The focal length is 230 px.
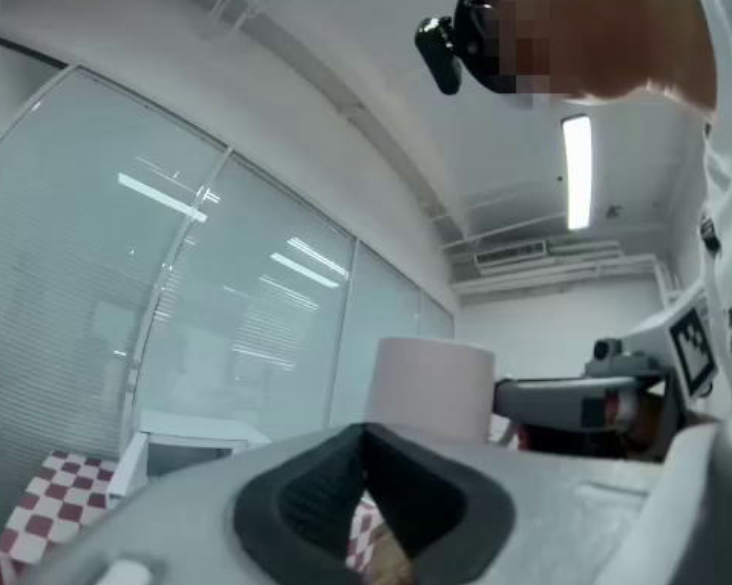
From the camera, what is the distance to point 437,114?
2060 millimetres

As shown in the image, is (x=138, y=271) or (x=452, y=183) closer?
(x=138, y=271)

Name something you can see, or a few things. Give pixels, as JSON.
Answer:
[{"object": "cup", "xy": [431, 383]}]

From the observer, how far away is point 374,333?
206.5 cm

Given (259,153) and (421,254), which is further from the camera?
(421,254)

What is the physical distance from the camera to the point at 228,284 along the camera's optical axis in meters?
1.151

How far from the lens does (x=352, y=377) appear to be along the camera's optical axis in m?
1.768

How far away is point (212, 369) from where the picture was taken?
990 millimetres

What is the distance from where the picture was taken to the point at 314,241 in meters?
1.692

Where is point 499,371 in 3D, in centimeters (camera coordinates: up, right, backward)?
(-119.5, 210.7, -323.6)

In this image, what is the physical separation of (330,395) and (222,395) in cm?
77.5

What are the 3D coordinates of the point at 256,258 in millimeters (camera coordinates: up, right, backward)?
(218, -660, -1311)

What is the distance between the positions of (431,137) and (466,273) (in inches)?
91.18

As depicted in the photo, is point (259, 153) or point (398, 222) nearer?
point (259, 153)

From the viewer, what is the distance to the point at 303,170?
1673mm

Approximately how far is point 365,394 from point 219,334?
50.25 inches

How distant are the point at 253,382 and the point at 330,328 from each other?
0.681 metres

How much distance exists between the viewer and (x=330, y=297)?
1.722m
